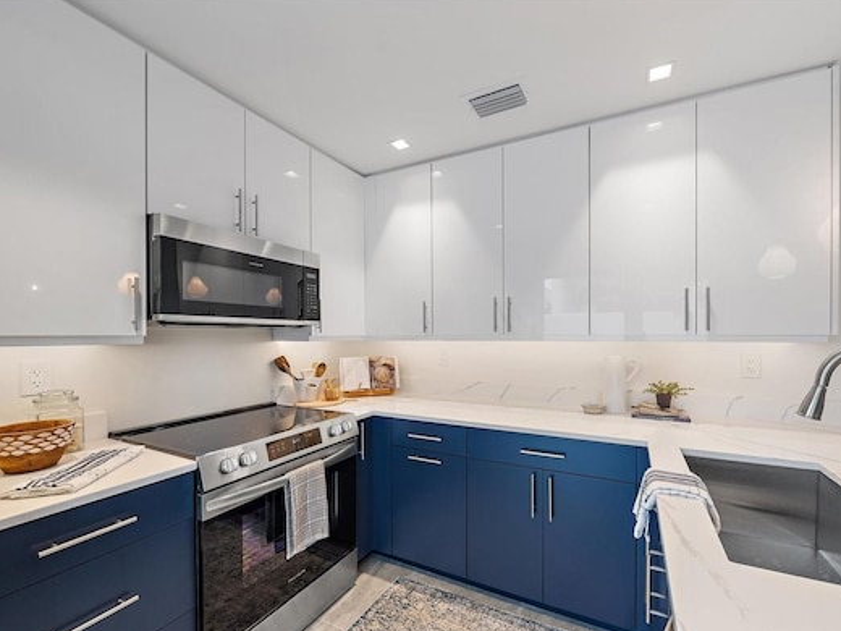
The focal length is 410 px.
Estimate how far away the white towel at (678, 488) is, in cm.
117.7
